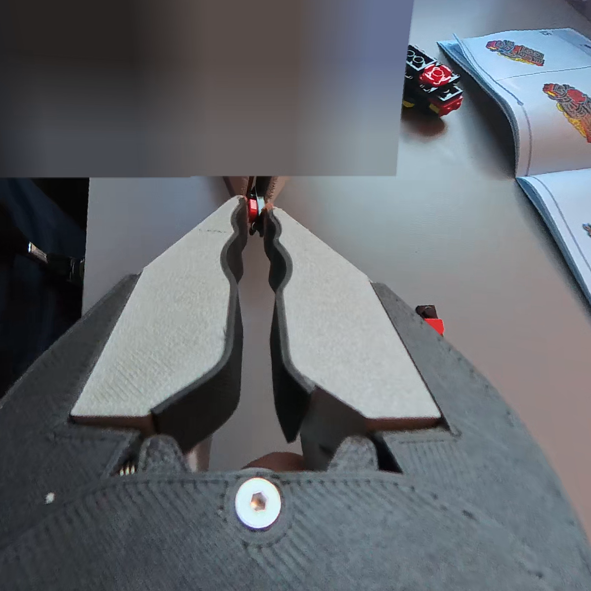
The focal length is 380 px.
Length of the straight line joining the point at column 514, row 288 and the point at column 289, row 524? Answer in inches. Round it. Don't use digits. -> seven inches
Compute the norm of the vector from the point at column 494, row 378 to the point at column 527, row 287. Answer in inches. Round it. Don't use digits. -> two inches
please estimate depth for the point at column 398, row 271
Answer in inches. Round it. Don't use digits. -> eight inches
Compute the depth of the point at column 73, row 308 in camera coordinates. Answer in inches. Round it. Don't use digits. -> ten inches
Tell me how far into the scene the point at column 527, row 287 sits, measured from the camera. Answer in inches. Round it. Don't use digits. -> eight inches
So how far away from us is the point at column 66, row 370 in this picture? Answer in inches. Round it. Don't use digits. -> three inches
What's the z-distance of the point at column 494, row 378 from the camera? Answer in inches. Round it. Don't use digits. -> seven inches
